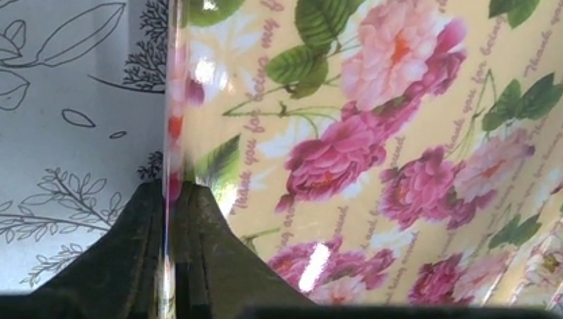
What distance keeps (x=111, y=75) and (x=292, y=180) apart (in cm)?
6.6

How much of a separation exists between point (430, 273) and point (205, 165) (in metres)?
0.136

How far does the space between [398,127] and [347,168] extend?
0.019 metres

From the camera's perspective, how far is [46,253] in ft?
0.464

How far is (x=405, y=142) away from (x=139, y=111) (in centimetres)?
8.8

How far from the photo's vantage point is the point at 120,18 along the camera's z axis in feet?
0.372

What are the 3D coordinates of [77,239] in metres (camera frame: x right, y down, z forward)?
(-0.052, 0.021, 0.144)

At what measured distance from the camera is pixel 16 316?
3.1 cm

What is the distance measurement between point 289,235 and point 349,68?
2.27 inches

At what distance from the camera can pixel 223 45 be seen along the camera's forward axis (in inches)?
5.07

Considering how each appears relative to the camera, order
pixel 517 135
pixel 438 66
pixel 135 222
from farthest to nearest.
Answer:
1. pixel 517 135
2. pixel 438 66
3. pixel 135 222

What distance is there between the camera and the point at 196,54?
0.127 m

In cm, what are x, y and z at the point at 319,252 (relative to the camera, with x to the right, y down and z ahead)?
(1.1, 3.0, 19.7)

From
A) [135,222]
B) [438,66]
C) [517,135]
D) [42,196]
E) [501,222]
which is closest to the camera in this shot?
[135,222]

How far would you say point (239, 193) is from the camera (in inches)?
6.31

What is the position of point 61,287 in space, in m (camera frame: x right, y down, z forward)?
(-0.030, 0.018, 0.077)

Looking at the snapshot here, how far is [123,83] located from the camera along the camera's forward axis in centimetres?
12.3

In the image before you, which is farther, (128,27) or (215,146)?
(215,146)

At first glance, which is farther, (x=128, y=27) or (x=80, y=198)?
(x=80, y=198)

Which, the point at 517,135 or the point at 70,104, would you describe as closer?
the point at 70,104

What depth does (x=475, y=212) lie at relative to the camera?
238mm

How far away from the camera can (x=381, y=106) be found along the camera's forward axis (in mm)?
168

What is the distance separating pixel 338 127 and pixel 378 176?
3.1cm
